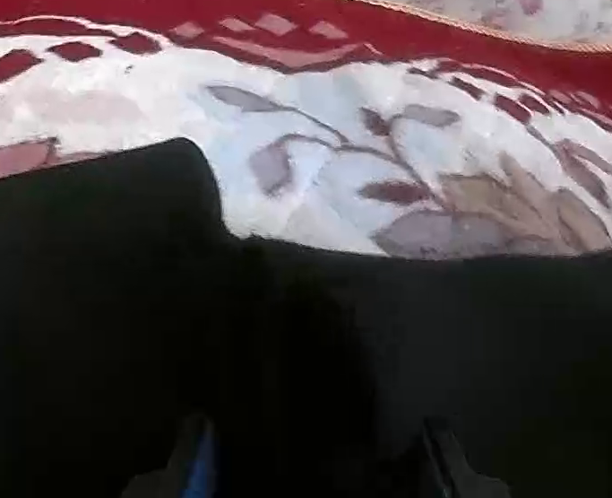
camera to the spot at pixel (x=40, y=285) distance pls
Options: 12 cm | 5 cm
12 cm

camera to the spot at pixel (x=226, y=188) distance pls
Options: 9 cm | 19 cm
19 cm

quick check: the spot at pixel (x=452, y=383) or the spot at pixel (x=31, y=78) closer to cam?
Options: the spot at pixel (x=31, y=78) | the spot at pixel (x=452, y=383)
the spot at pixel (x=452, y=383)

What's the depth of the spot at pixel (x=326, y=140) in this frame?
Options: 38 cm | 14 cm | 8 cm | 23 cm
23 cm

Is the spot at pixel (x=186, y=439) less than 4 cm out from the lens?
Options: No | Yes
No

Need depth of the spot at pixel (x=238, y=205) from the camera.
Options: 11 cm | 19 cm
19 cm

